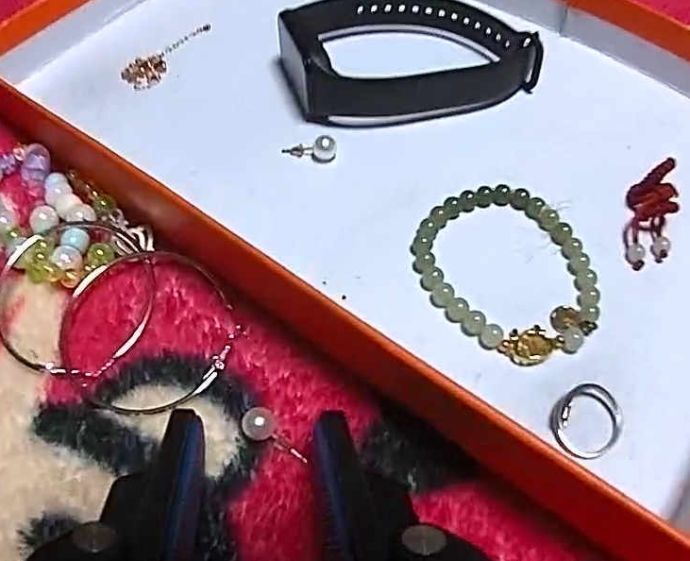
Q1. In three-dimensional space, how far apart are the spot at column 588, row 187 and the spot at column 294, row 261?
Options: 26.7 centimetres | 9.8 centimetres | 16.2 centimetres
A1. 9.8 centimetres

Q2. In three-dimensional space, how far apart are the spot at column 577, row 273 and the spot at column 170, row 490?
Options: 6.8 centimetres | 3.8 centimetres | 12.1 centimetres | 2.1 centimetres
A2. 12.1 centimetres

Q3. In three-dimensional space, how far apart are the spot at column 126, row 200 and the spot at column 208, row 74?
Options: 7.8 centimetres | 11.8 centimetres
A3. 7.8 centimetres

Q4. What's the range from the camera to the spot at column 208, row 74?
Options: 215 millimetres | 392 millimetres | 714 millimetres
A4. 215 millimetres

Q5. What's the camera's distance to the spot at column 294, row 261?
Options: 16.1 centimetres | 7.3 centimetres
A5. 16.1 centimetres

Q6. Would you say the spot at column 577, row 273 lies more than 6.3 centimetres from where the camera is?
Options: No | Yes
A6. Yes

